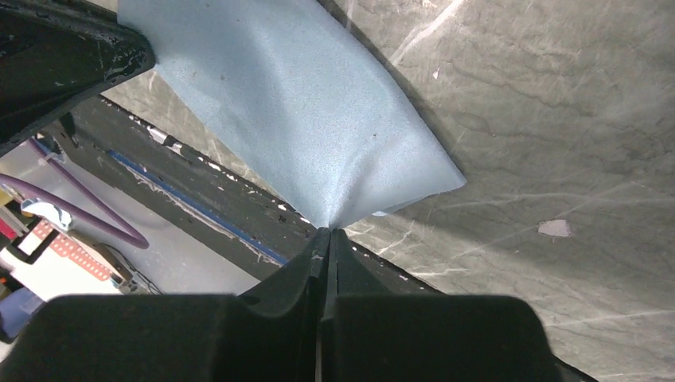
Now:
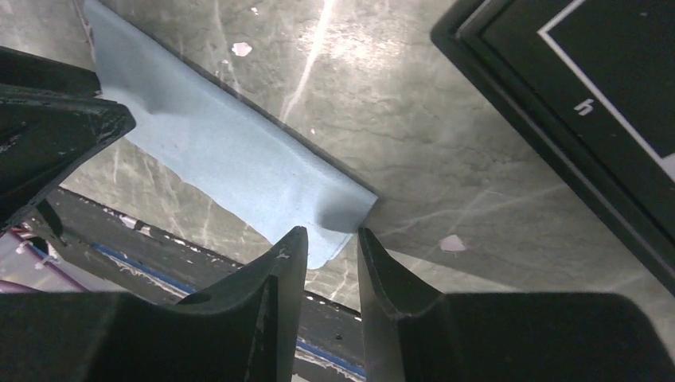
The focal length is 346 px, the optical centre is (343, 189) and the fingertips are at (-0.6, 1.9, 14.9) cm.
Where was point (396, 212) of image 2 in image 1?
[501, 184]
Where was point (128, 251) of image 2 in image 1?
[149, 165]
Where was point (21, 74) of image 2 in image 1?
out of view
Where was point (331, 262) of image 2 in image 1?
[394, 219]
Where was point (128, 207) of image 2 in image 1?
[160, 119]
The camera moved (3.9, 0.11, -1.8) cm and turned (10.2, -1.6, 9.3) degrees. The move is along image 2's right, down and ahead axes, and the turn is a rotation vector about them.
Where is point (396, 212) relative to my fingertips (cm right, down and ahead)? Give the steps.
Match in image 1: (501, 184)
Lens distortion: small
With the camera's turn undone = (501, 184) rotated by (-10.2, 1.6, -9.3) degrees = (516, 219)
Shift in x = 516 - 396 = 120 px
Pixels from centre = 516 - 343 = 173 px
Depth = (focal length · move right - pixels from centre · move ahead) / shift = (346 · 3.9 - 173 · (-1.8)) / 120 = (1349.4 - (-311.4)) / 120 = 1660.8 / 120 = 13.8 cm
Right of the camera = (x - centre x) · depth / focal length = (396 - 343) · 13.8 / 346 = 2.1 cm
Down from the camera = (y - centre y) · depth / focal length = (212 - 189) · 13.8 / 346 = 0.9 cm
Offset = (right, down, depth) - fingertips = (2.1, 0.9, 13.8) - (-0.6, 1.9, 14.9) = (2.7, -1.0, -1.1) cm
Between the fingers? maybe
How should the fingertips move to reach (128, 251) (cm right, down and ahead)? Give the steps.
Match in image 1: (149, 165)
Lens distortion: small
With the camera's turn undone = (149, 165) rotated by (-10.2, 1.6, -9.3) degrees = (163, 257)
Shift in x = 163 - 128 = 35 px
Pixels from centre = 163 - 343 = -180 px
Depth = (focal length · move right - pixels from centre · move ahead) / shift = (346 · 3.9 - (-180) · (-1.8)) / 35 = (1349.4 - 324) / 35 = 1025.4 / 35 = 29.3 cm
Right of the camera ≈ -18.4 cm
Down from the camera ≈ 5.4 cm
Offset = (right, down, depth) - fingertips = (-18.4, 5.4, 29.3) - (-0.6, 1.9, 14.9) = (-17.8, 3.5, 14.4) cm
Between the fingers? no
